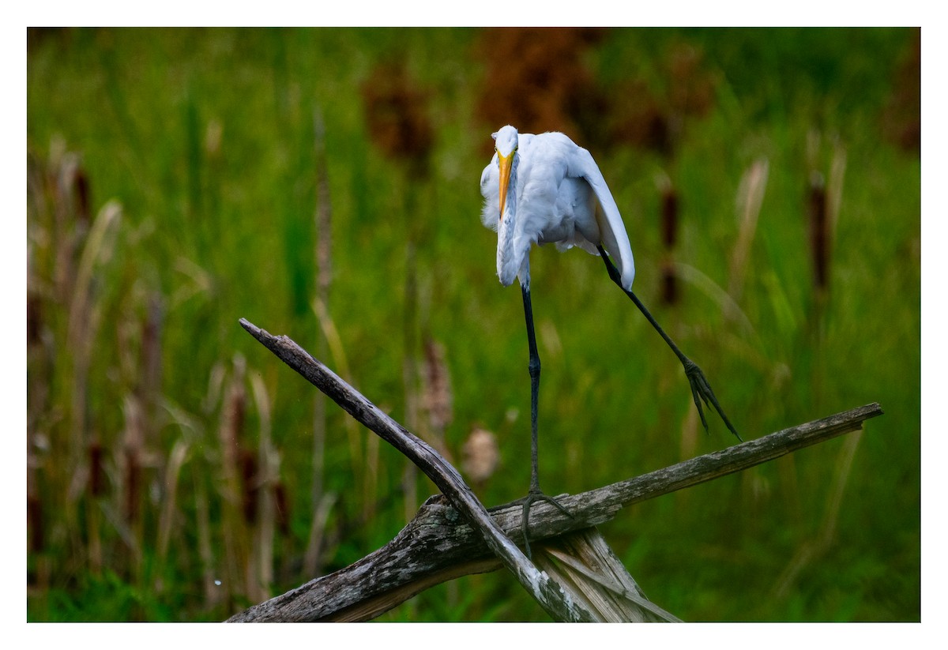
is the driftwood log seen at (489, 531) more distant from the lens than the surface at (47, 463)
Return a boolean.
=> False
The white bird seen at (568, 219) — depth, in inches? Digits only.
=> 78.7
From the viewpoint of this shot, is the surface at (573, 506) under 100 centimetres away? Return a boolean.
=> False
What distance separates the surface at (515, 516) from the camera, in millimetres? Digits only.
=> 2098
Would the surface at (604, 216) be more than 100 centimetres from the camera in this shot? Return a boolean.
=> True
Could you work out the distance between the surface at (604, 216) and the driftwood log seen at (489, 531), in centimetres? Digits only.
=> 45.7
